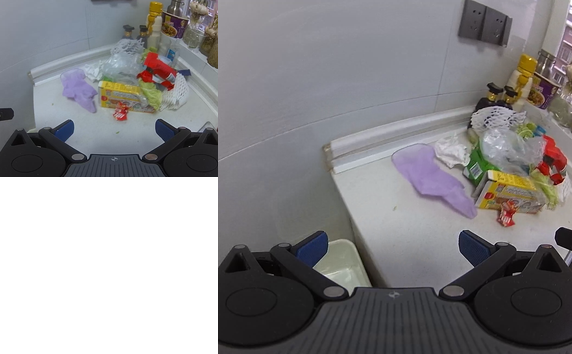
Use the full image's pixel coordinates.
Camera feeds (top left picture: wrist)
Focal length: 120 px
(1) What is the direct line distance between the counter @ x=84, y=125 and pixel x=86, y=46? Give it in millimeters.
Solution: 290
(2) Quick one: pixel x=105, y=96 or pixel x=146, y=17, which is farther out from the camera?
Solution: pixel x=146, y=17
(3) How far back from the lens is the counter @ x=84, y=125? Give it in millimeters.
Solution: 320
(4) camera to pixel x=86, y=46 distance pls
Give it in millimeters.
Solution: 453
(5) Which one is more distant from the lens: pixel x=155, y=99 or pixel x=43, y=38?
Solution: pixel x=43, y=38
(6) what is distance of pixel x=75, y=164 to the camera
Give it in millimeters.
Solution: 51
